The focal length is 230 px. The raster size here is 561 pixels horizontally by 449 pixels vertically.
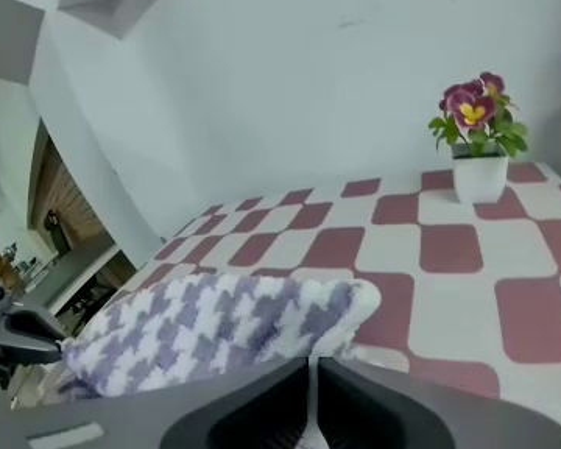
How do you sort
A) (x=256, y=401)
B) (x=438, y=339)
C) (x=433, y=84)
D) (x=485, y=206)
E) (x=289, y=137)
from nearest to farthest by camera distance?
(x=256, y=401) < (x=438, y=339) < (x=485, y=206) < (x=433, y=84) < (x=289, y=137)

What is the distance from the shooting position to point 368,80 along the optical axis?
14.55 inches

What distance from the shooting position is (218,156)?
621mm

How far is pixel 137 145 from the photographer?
602 millimetres

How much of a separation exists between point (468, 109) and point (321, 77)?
288 millimetres

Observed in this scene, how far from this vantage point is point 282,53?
1.343ft

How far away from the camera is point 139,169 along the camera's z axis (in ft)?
1.99

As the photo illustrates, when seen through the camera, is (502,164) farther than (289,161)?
No

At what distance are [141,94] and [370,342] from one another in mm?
795

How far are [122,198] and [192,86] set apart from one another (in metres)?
0.37

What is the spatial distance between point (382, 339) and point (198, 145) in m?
0.64

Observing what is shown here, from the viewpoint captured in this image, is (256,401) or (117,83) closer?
(256,401)

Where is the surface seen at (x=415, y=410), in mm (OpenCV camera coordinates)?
(40, 56, 51)

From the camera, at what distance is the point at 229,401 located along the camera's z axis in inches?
2.58

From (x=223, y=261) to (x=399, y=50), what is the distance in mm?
462

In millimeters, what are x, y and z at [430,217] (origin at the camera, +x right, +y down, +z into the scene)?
(191, -12, 262)

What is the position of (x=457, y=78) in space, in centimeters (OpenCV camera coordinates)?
(28.4, -25.3, 29.4)

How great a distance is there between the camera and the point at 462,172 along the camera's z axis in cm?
23.0

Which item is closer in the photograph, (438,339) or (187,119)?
(438,339)

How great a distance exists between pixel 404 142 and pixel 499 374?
1.330 ft

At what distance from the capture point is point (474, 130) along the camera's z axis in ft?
0.63

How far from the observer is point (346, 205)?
0.38 metres

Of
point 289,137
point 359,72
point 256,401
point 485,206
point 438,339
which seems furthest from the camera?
point 289,137
